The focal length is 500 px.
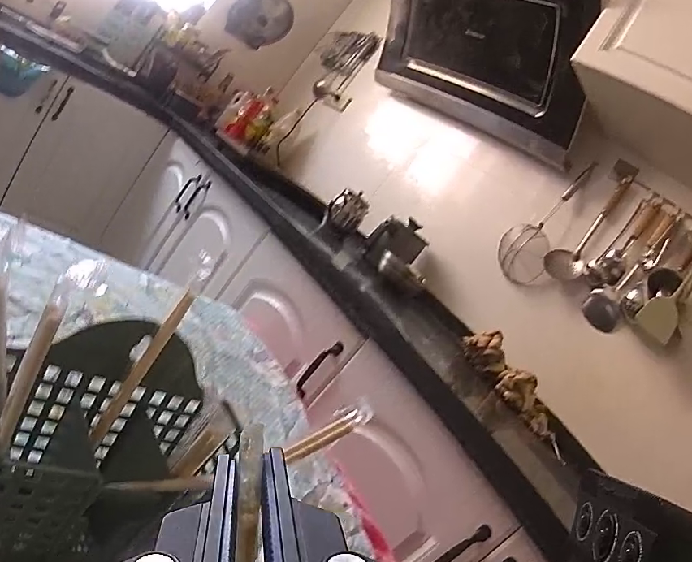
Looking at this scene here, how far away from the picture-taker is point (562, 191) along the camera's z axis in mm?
1272

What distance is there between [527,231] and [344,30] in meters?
1.480

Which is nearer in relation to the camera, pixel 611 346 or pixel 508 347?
pixel 611 346

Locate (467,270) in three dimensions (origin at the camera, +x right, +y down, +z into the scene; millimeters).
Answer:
(342, -37, 1382)

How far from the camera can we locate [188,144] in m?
1.492

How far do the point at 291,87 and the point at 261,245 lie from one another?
1.457 m

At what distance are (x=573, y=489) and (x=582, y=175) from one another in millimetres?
815

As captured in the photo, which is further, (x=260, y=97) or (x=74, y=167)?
(x=260, y=97)

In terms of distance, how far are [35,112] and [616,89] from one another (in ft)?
5.369

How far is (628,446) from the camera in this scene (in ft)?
3.149

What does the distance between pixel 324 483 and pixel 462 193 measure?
1118mm

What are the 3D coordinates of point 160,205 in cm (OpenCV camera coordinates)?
(-56.5, -24.8, 147.3)

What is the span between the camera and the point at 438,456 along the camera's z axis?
2.156ft

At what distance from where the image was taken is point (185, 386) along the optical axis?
30.9 centimetres

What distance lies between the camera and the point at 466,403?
649mm

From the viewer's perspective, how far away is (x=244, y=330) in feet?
2.607

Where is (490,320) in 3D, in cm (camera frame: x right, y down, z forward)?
(38.6, 9.3, 128.7)

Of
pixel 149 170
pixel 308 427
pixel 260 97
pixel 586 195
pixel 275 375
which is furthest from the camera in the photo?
pixel 260 97

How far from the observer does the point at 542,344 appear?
3.866 feet

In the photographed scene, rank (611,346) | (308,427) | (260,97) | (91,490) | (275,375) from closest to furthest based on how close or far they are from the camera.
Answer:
(91,490) → (308,427) → (275,375) → (611,346) → (260,97)

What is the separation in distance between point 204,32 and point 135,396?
2.111 meters

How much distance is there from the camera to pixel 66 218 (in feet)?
5.181
